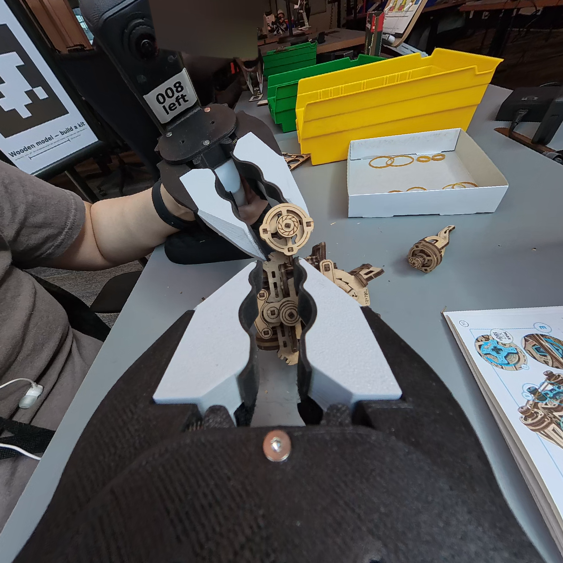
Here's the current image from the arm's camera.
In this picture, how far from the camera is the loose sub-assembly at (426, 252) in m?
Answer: About 0.230 m.
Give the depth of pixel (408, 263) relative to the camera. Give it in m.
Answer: About 0.252 m.
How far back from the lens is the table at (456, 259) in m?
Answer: About 0.245 m.
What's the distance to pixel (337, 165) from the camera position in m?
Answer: About 0.436 m.
